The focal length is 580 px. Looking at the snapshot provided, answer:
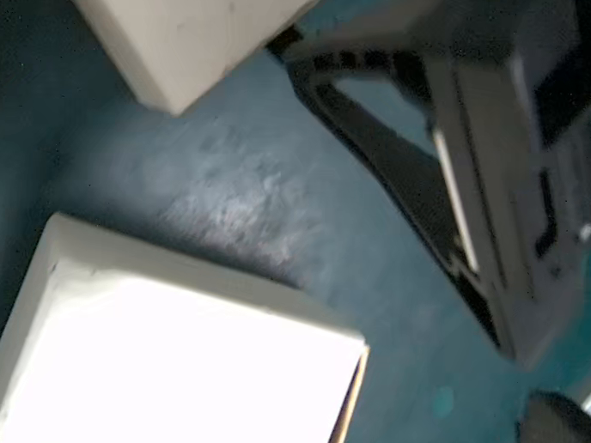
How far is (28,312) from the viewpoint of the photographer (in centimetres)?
13.6

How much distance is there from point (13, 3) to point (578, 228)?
134 mm

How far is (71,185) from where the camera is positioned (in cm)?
15.6

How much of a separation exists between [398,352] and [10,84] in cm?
15.9

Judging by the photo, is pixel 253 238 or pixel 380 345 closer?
pixel 253 238

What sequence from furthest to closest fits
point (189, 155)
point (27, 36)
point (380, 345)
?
point (380, 345)
point (189, 155)
point (27, 36)

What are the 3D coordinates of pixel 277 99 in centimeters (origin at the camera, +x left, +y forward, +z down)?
(0.6, 17.8, -3.7)

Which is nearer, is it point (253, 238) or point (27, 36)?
point (27, 36)

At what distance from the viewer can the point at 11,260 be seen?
6.04 inches

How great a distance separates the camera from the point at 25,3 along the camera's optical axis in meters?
0.137

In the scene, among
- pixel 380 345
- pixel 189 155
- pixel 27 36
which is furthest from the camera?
pixel 380 345

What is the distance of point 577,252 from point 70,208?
0.403 ft

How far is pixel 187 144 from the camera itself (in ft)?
0.551

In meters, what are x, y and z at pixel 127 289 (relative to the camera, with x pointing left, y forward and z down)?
(0.040, 0.138, 0.014)

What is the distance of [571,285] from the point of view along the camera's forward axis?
9.7cm

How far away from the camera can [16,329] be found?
0.142 metres

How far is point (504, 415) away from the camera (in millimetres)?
264

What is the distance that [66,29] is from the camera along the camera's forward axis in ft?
0.473

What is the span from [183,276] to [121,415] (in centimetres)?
3.3

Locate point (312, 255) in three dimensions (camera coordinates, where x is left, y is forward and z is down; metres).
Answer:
(-0.005, 0.198, 0.009)

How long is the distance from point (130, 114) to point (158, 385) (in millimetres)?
67

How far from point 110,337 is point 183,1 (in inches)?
2.97
